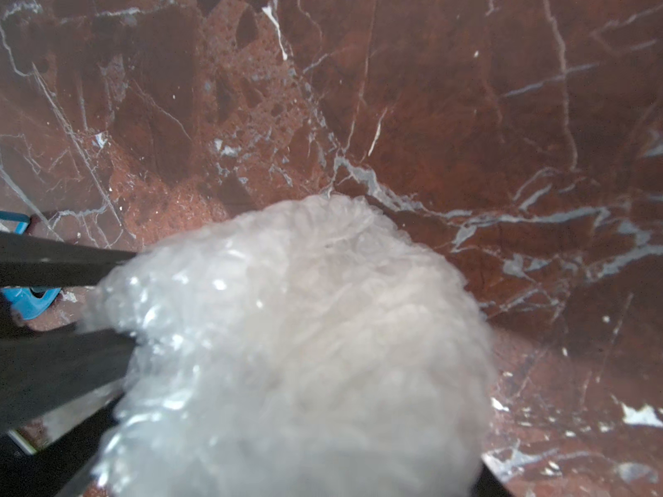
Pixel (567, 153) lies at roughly 10.1 centimetres from the camera.
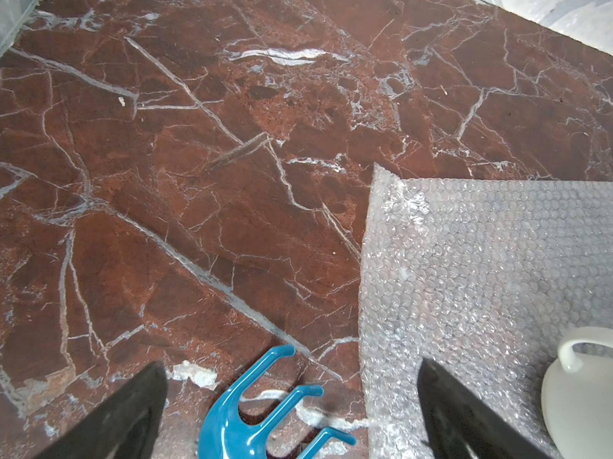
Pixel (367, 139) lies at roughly 25.8 centimetres from the camera.
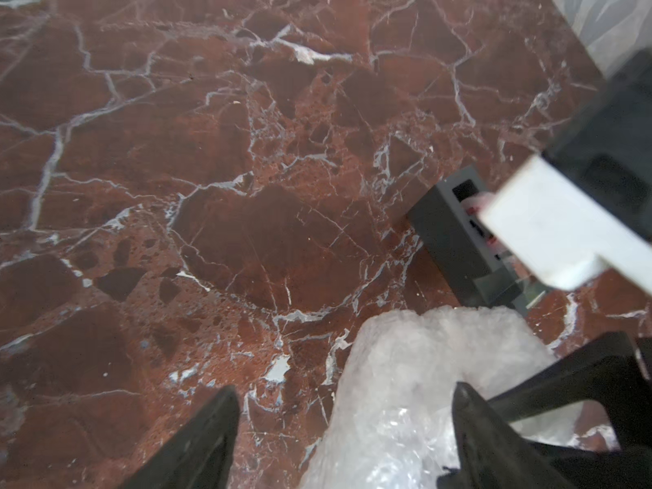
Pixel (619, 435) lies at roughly 9.5 centimetres from the camera.
